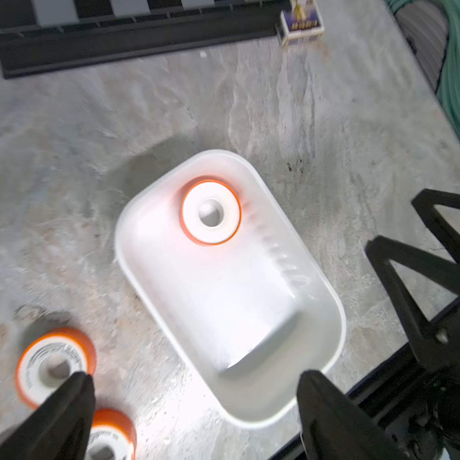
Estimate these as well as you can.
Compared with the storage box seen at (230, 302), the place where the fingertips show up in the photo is lower.
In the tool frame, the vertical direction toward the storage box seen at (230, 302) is down.
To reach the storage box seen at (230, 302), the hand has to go right.
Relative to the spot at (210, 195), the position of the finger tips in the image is lower.
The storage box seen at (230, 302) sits 0.314 m from the camera.
